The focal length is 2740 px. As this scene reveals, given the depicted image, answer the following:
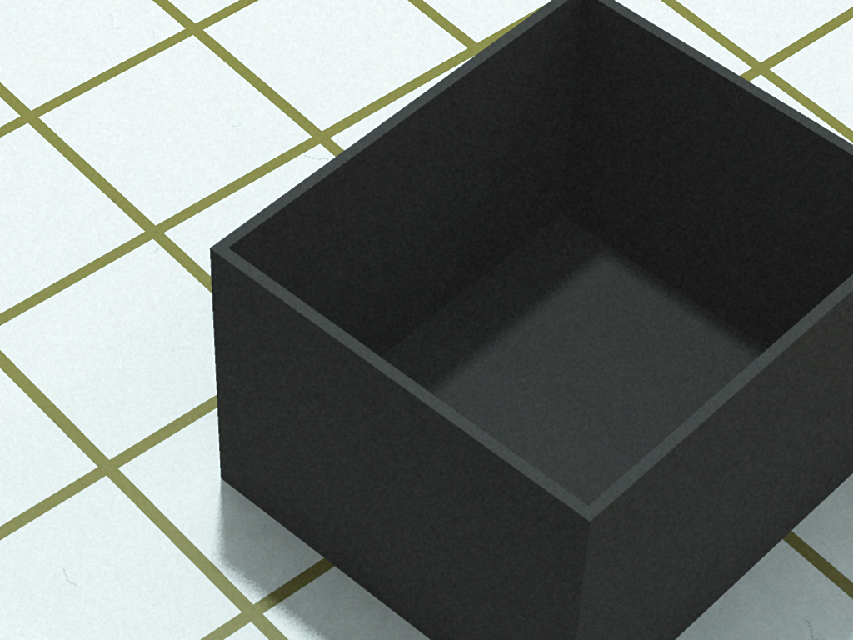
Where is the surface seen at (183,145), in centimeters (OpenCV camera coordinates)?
(-6.4, -4.6, 71.7)

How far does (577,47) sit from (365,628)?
5.89 inches

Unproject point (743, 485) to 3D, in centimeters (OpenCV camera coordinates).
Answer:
(6.9, 3.6, 59.4)

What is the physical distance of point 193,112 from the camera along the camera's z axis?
72.5 centimetres

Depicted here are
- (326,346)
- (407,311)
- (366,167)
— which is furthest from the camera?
(407,311)

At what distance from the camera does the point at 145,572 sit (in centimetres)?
62.4

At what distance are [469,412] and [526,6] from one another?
0.495ft

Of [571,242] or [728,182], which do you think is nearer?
[728,182]

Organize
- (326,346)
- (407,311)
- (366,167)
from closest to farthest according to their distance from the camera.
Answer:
(326,346) < (366,167) < (407,311)

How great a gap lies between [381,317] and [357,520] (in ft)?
0.218

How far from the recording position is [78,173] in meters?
0.709

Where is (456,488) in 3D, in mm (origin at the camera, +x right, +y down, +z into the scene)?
(6, 35, 567)

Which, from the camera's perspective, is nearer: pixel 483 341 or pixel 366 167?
pixel 366 167

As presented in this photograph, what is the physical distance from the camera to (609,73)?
654 mm

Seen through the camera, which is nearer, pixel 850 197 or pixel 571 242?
pixel 850 197

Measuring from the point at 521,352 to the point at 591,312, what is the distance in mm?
22

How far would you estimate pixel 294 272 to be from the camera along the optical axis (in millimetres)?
612

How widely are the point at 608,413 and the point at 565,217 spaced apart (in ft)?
0.215

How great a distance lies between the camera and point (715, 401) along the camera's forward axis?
559 millimetres

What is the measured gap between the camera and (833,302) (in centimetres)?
57.8

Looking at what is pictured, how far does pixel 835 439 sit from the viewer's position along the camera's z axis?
62.5 cm

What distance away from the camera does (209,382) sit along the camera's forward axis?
662 millimetres
